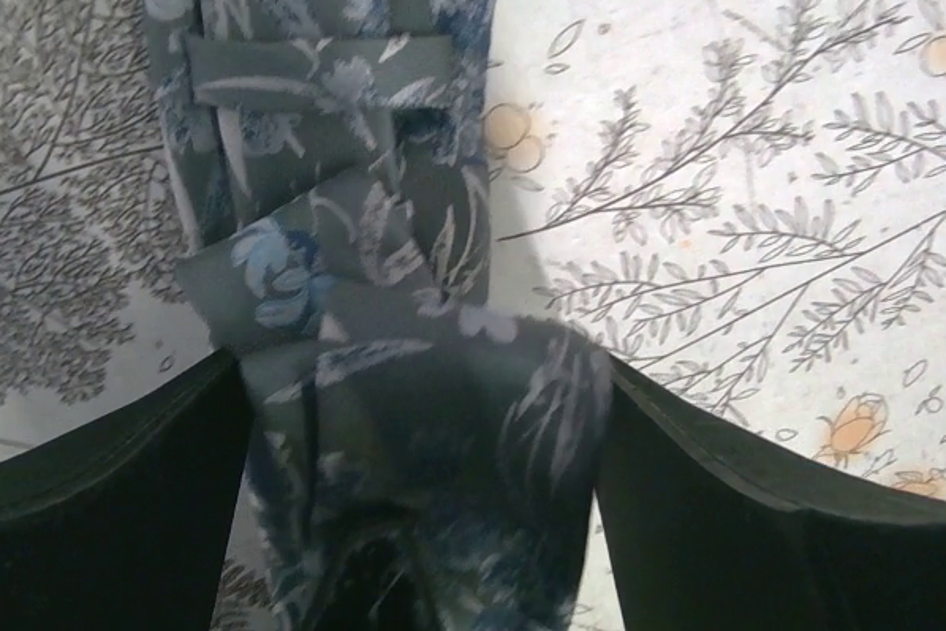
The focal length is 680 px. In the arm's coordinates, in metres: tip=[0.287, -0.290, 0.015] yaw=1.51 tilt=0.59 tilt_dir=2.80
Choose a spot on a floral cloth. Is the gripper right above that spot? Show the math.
Floral cloth: pixel (432, 399)
Where the gripper would land: (419, 358)
Offset right in the picture ≈ -0.003 m
Offset up in the picture ≈ 0.007 m, ignoring height (the point only appears below the landing spot because of the viewpoint)
Picture right, in the arm's axes = (cos(yaw), sin(yaw)) = (cos(1.51), sin(1.51)) = (0.061, 0.998)
Picture up, in the arm's axes = (-sin(yaw), cos(yaw)) = (-0.998, 0.061)
Move = offset right × picture right + offset up × picture up = -0.003 × (0.061, 0.998) + 0.007 × (-0.998, 0.061) = (-0.007, -0.003) m
Goal = tip + move = (0.287, -0.290) + (-0.007, -0.003) = (0.280, -0.293) m
Distance to move = √((-0.007)² + (-0.003)²) = 0.008 m
Lined up (within 0.02 m)? 0.008 < 0.02, so yes
